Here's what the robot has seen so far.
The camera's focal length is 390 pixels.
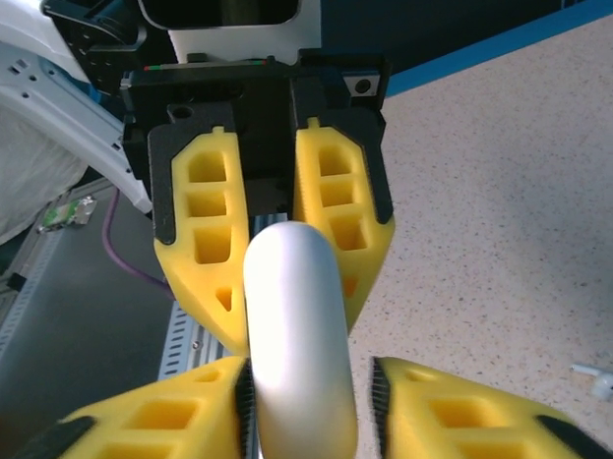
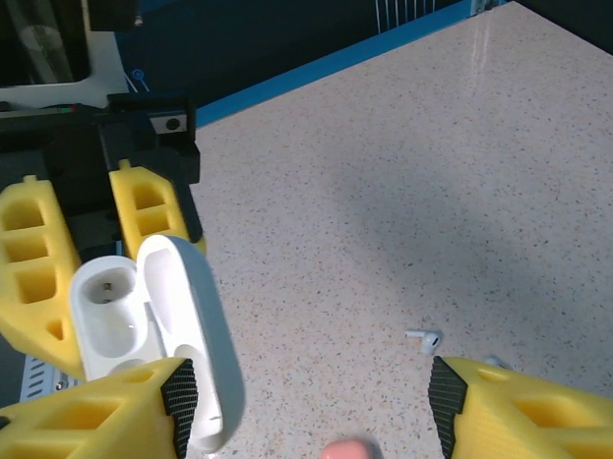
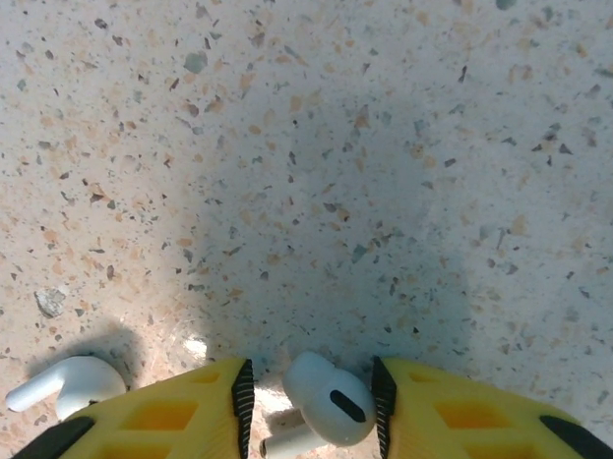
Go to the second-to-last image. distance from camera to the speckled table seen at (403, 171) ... 50.2 cm
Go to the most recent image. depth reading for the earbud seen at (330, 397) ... 8.3 cm
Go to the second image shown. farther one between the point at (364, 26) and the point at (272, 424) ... The point at (364, 26)
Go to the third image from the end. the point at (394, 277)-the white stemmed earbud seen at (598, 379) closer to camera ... The white stemmed earbud seen at (598, 379)
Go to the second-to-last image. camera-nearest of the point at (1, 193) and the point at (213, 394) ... The point at (213, 394)
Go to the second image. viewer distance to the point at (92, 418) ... 7.2 cm
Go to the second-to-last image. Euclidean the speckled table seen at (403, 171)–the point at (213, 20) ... 40.1 cm
